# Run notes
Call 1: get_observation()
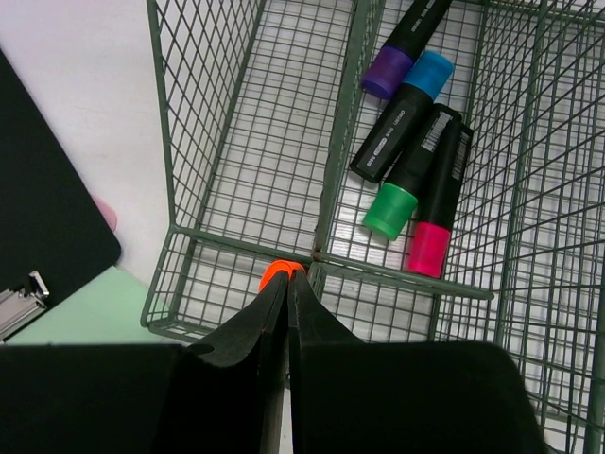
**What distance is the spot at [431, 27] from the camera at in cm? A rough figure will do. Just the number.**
28

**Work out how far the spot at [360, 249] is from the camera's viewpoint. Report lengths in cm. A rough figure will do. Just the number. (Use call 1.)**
27

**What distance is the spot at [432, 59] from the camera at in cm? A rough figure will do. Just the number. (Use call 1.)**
27

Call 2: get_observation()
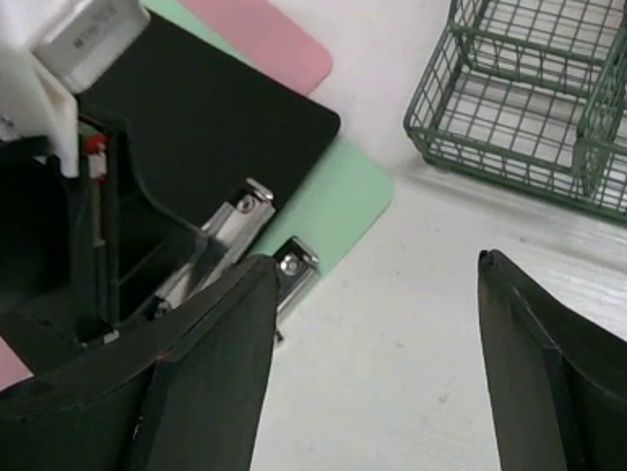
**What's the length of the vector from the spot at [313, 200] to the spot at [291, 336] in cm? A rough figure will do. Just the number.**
8

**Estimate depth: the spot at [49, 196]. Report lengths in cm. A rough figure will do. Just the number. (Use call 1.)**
28

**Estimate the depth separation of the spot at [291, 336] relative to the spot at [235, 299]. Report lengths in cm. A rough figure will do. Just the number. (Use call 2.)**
24

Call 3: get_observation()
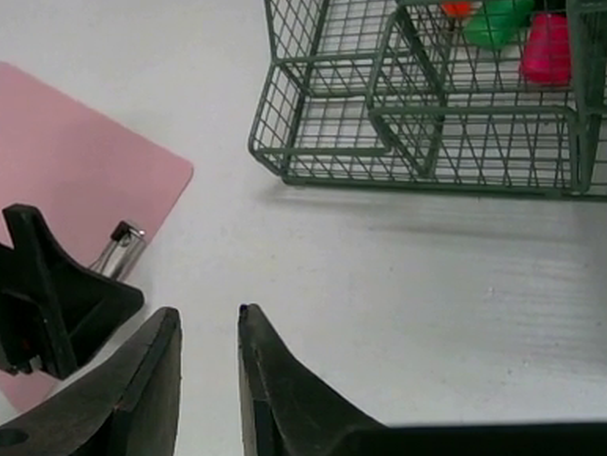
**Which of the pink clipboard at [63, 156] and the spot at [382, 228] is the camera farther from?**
pink clipboard at [63, 156]

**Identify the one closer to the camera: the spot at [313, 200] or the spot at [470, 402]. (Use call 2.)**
spot at [470, 402]

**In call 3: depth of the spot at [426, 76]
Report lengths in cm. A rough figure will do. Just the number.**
36

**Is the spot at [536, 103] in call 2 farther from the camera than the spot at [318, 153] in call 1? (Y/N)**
Y

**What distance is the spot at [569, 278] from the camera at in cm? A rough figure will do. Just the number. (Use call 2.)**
31

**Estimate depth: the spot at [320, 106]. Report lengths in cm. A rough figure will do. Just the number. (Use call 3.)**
42

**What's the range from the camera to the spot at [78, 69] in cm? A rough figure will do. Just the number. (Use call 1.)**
30

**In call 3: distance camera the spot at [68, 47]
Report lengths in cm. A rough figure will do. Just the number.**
56

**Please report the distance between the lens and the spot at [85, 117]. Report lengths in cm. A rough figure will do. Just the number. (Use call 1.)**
29

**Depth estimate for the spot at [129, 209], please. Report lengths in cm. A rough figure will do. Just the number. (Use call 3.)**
45

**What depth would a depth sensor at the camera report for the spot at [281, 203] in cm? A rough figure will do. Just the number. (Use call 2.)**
37

